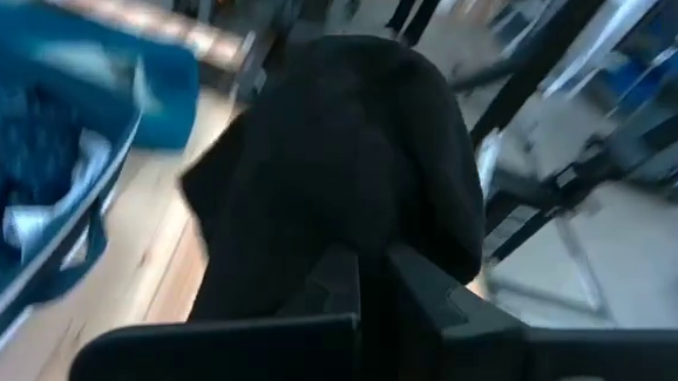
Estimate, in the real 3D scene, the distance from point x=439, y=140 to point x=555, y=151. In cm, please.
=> 334.9 centimetres
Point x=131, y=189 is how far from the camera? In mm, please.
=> 434 millimetres
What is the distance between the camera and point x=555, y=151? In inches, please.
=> 117.8 inches
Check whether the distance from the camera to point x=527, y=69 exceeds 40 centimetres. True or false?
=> true
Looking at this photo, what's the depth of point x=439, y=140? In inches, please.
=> 4.8 inches
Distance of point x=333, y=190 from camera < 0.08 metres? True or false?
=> false
